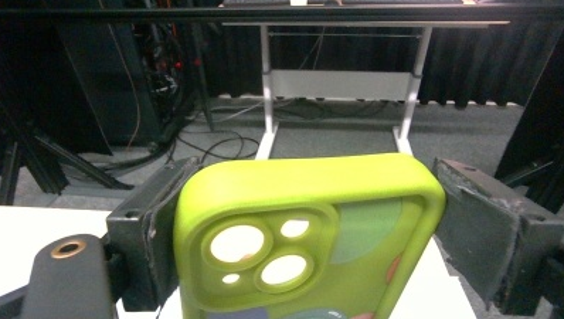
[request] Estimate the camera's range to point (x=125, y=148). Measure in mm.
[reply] 1675
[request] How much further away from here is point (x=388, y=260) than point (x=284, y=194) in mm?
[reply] 22
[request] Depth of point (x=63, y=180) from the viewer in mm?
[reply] 1469
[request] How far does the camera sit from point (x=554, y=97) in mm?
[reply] 980
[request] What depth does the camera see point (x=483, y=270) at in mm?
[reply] 77
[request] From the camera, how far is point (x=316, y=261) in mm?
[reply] 86
